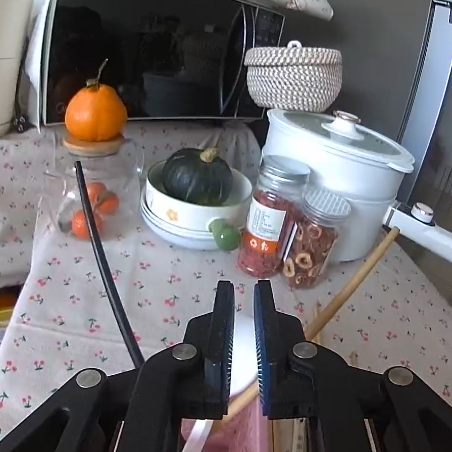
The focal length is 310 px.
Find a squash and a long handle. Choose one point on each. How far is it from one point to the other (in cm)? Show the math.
Squash: at (198, 177), depth ≈ 39.6 cm
Long handle: at (322, 320), depth ≈ 14.8 cm
Offset across the image ≈ 14.0 cm
Depth offset = 39.6 − 14.8 = 24.8 cm
Straight-line distance = √(offset across the image² + depth offset²) = √(14.0² + 24.8²) = 28.5 cm
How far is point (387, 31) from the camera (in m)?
0.558
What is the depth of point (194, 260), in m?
0.393
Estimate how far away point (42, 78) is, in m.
0.364
